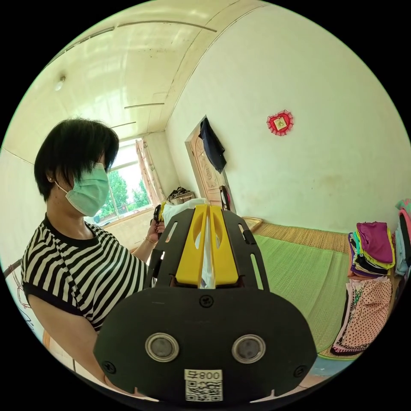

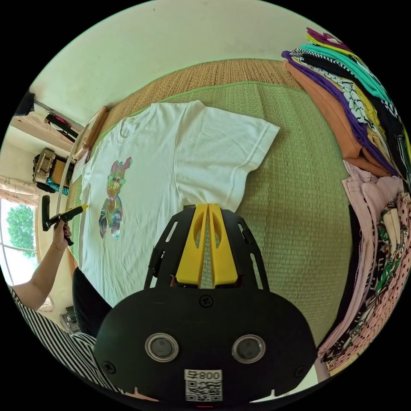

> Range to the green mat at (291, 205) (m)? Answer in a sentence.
It's 0.16m away.
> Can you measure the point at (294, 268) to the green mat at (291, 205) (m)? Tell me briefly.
Around 0.10m.
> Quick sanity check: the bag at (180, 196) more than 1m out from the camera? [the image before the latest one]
Yes
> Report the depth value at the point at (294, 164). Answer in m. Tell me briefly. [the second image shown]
0.17m from the camera.
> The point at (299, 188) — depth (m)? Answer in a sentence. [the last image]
I'd say 0.16m.
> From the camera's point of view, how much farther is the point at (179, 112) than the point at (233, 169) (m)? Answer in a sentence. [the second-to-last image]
The point at (179, 112) is farther by 0.59m.
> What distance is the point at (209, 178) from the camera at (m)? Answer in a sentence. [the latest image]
It's roughly 0.21m from the lens.
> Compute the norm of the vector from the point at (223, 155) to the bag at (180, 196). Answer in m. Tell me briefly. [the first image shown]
Close to 1.52m.
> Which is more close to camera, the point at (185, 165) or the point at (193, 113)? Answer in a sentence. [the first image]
The closer one is the point at (193, 113).
